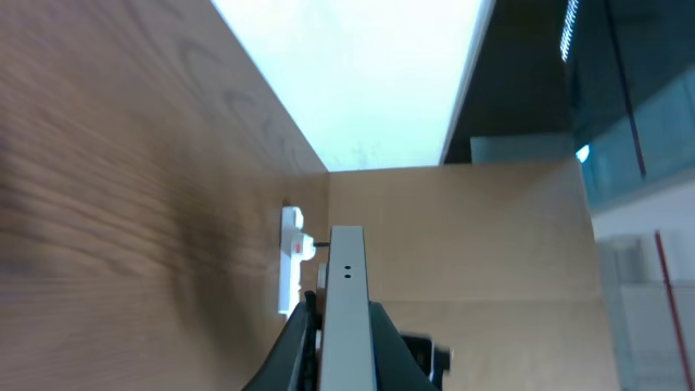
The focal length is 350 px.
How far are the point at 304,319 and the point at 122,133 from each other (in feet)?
1.002

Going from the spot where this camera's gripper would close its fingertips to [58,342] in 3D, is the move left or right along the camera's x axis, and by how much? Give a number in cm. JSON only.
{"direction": "left", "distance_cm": 20.3}

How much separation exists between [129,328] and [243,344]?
0.247 metres

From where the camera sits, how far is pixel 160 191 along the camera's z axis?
1.159 ft

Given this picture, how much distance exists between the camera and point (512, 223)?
1.036 m

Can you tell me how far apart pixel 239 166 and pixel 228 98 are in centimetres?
10.1

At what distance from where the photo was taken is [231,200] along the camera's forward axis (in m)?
0.508

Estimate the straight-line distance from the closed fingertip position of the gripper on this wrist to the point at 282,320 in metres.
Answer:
0.662

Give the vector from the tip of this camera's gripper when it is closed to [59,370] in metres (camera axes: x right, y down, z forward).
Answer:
(-0.202, 0.088, 0.148)

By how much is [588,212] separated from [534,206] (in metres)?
0.142

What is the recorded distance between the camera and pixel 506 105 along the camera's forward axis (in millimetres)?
852

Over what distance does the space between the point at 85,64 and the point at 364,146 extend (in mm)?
756

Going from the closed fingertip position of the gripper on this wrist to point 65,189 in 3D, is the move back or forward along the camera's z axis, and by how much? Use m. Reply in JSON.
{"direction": "forward", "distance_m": 0.157}

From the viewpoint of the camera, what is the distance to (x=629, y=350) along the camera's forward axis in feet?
8.744

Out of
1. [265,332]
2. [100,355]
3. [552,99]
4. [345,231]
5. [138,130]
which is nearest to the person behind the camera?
[345,231]

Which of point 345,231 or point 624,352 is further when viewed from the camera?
point 624,352

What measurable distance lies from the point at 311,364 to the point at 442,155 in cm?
105.2

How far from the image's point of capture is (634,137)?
8.924ft

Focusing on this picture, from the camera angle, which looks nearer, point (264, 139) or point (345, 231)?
point (345, 231)

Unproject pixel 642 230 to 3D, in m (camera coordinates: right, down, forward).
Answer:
(2.077, 0.247, 2.484)

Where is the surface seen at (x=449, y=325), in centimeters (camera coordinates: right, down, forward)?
(27.8, 36.5, 99.4)

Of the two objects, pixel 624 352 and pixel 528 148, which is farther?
pixel 624 352

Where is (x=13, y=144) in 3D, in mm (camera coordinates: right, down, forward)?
(-211, -32, 218)

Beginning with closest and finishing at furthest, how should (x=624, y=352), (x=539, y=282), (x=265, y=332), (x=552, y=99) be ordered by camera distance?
(x=265, y=332), (x=552, y=99), (x=539, y=282), (x=624, y=352)

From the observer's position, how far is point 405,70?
0.644 m

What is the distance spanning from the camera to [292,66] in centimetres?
62.6

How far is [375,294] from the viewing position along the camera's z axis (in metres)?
1.049
